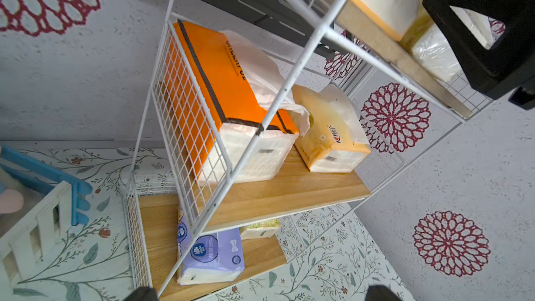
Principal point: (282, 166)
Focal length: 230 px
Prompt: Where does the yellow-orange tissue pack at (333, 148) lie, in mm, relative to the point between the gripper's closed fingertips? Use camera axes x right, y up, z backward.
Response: (84, 73, -202)

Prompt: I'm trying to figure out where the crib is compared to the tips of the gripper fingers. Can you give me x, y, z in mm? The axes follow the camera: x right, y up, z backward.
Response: (-279, -9, -211)

